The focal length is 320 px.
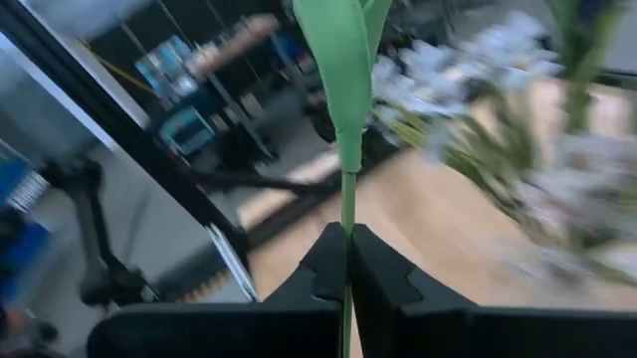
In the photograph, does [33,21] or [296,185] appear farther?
[296,185]

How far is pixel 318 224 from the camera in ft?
2.15

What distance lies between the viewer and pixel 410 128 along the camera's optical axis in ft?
0.80

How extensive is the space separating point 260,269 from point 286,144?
7.748 feet

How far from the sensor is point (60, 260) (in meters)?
3.54

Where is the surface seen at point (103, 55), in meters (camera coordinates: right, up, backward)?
(-2.515, 1.454, -3.687)

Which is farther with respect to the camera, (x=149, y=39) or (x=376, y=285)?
(x=149, y=39)

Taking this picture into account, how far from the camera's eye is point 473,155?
25.1 cm

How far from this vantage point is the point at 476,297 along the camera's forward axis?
1.331 ft

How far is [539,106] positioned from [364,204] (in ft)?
1.24

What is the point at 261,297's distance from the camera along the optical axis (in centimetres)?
58.6

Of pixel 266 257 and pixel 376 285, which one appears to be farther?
pixel 266 257

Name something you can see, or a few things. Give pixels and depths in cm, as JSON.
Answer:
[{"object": "long leaf", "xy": [343, 60], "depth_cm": 8.9}]

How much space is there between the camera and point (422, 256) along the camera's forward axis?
487mm

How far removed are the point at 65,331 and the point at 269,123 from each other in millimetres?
2284

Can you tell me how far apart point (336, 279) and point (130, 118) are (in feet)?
1.80

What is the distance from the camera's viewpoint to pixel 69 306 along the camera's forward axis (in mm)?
2697

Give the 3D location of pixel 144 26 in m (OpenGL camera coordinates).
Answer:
(-1.895, 1.670, -3.444)
